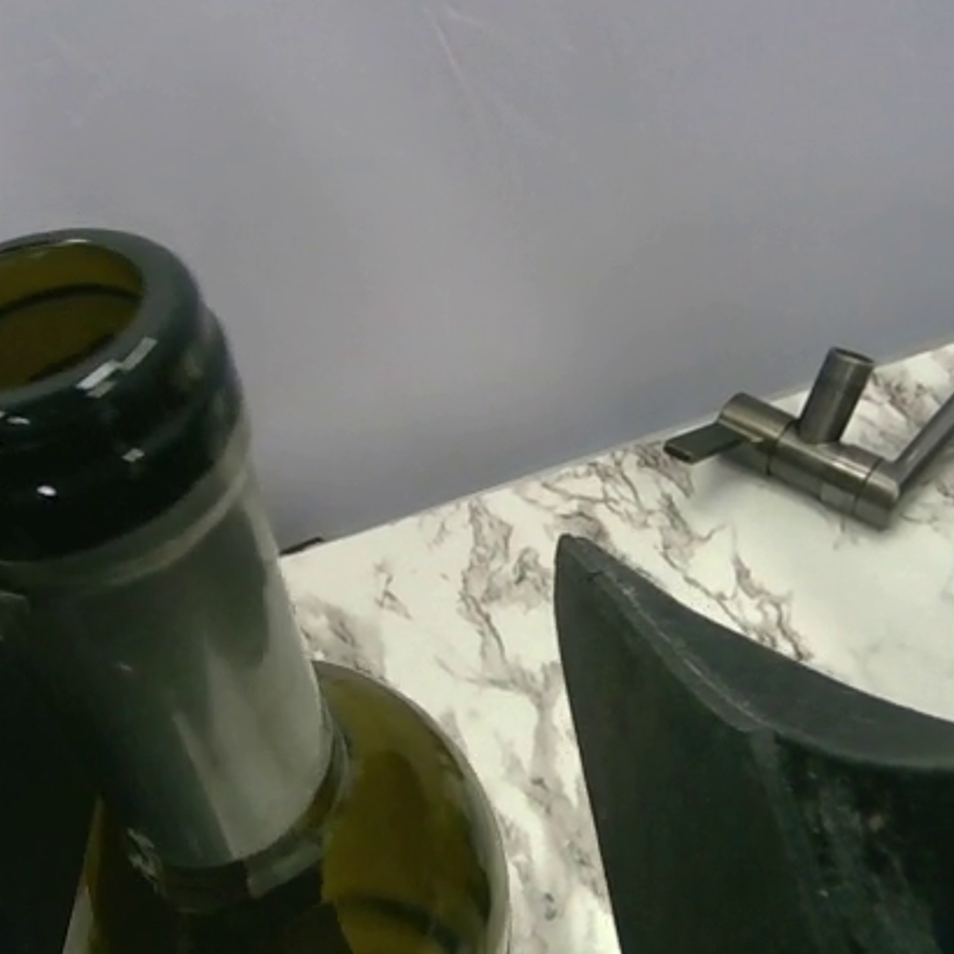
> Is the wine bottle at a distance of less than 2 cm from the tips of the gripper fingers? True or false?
false
